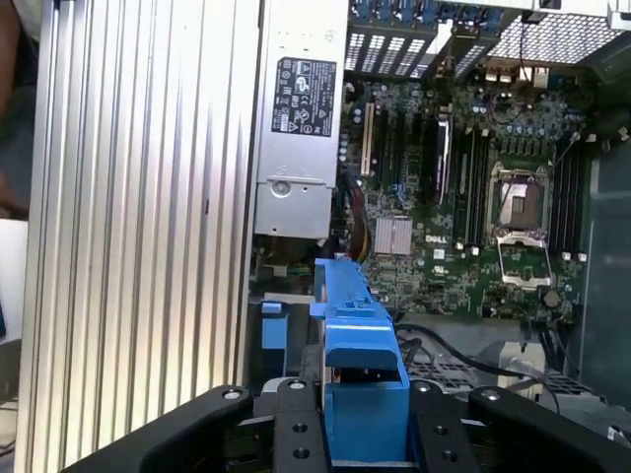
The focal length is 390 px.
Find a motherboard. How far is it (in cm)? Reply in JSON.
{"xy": [474, 177], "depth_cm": 47.9}
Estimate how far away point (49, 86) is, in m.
0.496
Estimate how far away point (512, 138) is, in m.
0.484
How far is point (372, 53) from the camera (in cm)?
42.3
